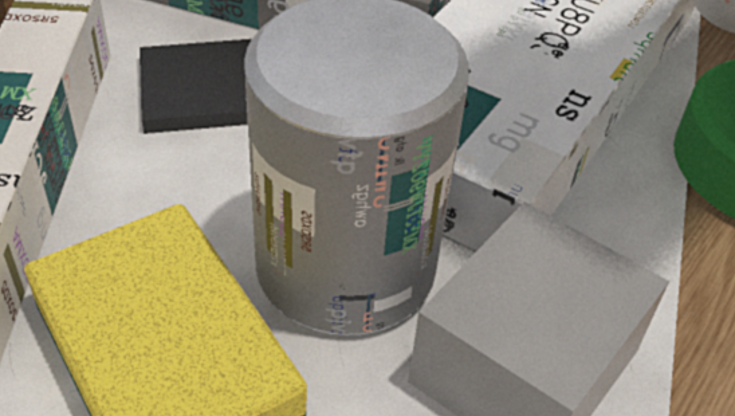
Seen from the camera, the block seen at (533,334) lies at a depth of 31.1 centimetres.
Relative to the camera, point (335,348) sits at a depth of 35.5 centimetres.
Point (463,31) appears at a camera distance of 43.5 centimetres.
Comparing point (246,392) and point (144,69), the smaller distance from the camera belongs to point (246,392).
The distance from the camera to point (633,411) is 34.3 centimetres.
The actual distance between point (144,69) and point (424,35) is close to 19.1 centimetres.
